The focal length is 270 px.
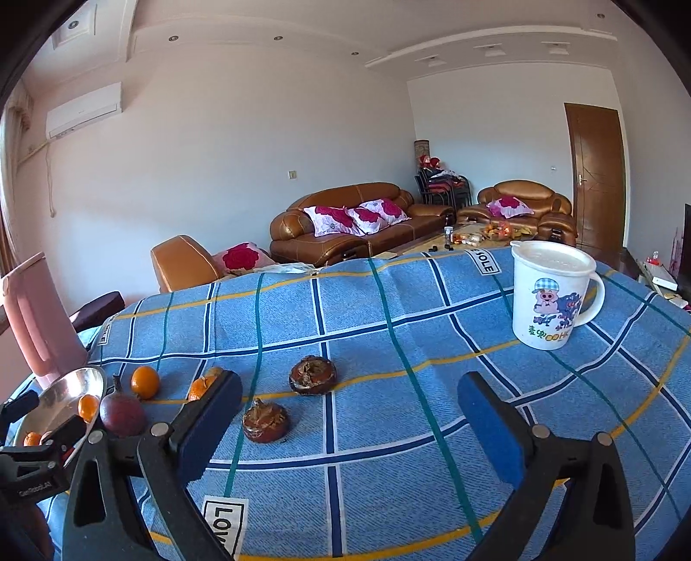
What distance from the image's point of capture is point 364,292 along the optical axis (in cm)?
31.9

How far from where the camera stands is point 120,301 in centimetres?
139.1

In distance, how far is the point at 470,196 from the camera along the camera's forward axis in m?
3.56

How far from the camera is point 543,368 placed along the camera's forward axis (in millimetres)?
201

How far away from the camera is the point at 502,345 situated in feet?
0.81

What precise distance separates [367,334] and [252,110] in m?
2.85

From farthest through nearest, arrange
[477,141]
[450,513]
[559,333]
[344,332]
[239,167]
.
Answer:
1. [477,141]
2. [239,167]
3. [344,332]
4. [559,333]
5. [450,513]

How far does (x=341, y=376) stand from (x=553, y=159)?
13.407ft

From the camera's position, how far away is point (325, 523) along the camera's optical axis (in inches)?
4.67

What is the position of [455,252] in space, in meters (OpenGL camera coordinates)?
(0.150, 0.063, -0.347)

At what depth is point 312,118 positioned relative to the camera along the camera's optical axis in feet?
8.44

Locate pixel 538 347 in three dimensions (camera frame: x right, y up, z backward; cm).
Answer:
(20.2, -5.3, -22.6)

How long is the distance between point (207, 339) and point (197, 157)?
7.914ft

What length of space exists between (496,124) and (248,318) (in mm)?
4239

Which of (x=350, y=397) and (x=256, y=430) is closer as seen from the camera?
(x=256, y=430)

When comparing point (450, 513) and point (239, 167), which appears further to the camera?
point (239, 167)

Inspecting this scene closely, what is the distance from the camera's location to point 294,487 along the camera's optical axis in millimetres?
144

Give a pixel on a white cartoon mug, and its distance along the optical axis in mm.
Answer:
(550, 296), 195 mm
